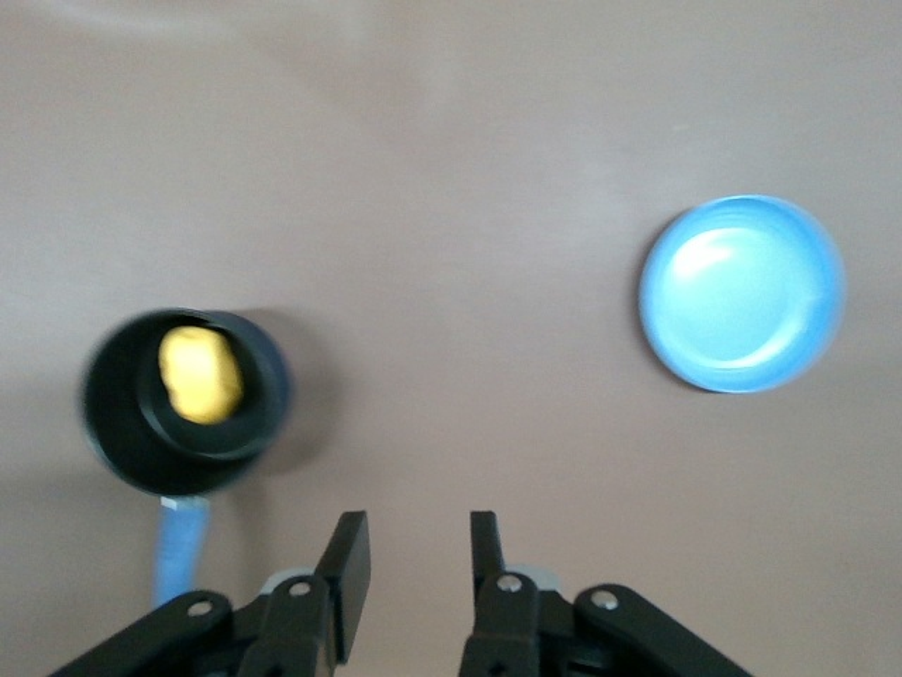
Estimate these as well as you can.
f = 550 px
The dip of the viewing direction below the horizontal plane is 85°.
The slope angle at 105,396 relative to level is 88°.
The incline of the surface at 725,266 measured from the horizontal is 1°.
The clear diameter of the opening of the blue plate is 0.19 meters.
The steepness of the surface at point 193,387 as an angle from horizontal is 8°.
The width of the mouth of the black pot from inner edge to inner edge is 0.16 meters.
